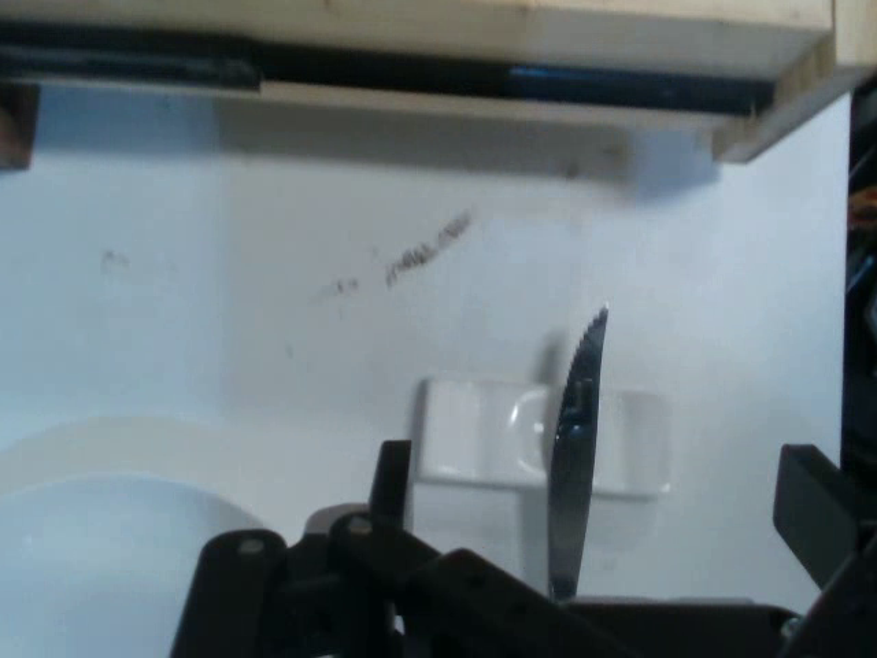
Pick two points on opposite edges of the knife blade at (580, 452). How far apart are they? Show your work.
Physical size ≈ 1.8 cm
Edge pixels: (552, 450), (596, 454)
Size in the image = √((596 - 552)² + (454 - 450)²) = 44 px
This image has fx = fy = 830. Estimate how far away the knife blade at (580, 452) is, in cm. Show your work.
Distance = focal length · physical size / size in the image = 830 · 1.8 / 44 = 34.0 cm
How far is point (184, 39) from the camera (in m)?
0.28
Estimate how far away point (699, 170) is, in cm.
37.8
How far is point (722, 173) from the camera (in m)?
0.38
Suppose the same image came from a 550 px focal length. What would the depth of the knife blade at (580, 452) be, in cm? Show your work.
Distance = focal length · physical size / size in the image = 550 · 1.8 / 44 = 22.5 cm
